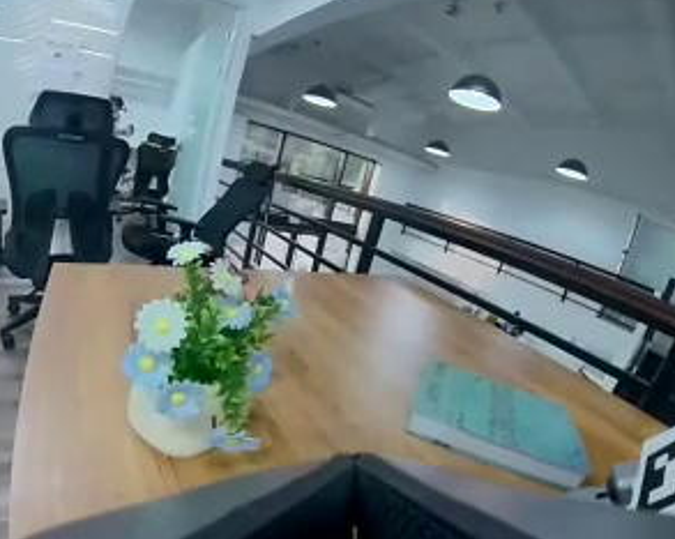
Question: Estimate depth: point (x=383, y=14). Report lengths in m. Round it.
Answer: 3.57 m

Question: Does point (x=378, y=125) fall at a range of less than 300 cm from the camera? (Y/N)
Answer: N

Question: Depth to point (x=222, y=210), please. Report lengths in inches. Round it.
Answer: 84 in

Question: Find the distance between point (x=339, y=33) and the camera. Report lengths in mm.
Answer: 4278 mm

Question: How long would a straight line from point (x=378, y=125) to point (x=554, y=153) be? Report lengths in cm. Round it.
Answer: 290 cm

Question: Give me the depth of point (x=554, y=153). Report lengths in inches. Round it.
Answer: 190 in

